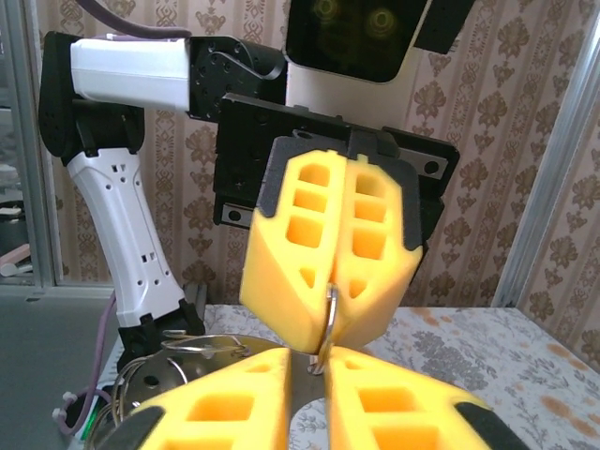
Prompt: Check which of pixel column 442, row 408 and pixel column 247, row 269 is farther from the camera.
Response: pixel column 247, row 269

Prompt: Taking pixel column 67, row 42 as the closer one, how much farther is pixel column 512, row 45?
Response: about 356 millimetres

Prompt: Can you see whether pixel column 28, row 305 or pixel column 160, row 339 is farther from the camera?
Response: pixel column 28, row 305

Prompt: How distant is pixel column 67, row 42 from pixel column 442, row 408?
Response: about 430 millimetres

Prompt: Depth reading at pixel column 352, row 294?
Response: about 99 millimetres

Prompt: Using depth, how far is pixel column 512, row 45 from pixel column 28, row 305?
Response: about 1013 millimetres

